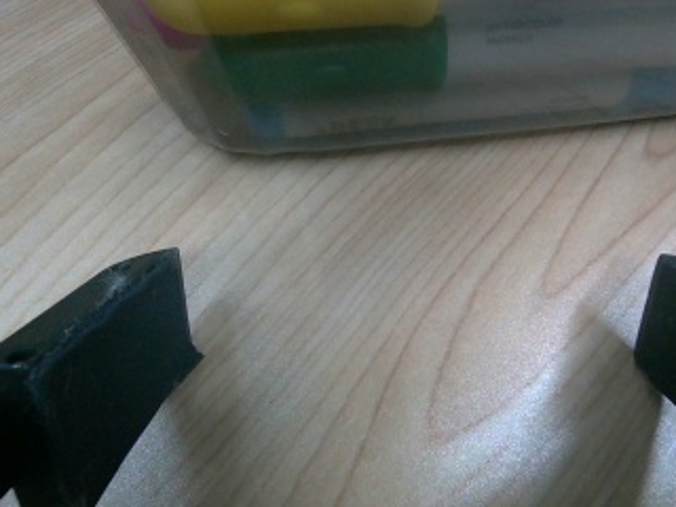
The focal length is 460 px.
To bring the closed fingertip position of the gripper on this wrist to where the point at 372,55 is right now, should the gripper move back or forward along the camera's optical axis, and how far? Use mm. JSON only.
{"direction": "back", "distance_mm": 18}

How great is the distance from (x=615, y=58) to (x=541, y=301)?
60mm

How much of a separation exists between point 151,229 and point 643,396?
11.6cm

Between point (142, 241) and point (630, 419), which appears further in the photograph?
point (142, 241)

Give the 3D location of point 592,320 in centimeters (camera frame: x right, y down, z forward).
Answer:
(5.7, 1.5, 9.9)

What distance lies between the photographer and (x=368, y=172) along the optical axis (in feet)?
0.39

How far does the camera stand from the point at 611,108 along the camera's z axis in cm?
11.4

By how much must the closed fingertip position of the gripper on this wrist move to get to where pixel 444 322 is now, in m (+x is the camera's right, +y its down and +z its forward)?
(0.006, 0.008, -0.012)

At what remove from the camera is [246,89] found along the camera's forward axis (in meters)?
0.10

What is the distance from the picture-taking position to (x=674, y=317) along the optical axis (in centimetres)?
7.3

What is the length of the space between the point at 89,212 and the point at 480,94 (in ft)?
0.32

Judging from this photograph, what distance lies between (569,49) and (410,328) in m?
0.07

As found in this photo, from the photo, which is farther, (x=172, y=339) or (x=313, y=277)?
(x=313, y=277)

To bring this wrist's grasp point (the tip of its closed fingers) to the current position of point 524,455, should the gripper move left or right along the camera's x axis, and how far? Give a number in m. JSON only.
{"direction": "right", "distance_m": 0.020}

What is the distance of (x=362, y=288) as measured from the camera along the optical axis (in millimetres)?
105

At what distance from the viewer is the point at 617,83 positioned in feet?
0.36

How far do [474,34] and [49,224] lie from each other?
0.11m

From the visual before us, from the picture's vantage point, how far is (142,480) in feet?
0.30

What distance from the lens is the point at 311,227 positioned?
11.2 cm

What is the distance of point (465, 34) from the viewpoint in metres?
0.09

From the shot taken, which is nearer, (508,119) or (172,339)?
(172,339)

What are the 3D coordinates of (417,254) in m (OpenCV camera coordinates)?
(0.019, 0.000, 0.107)

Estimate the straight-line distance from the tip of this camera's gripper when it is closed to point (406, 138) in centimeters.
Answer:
3.7

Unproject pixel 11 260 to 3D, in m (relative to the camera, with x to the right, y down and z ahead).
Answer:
(-0.075, 0.002, 0.111)

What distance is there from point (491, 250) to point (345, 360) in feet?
0.14
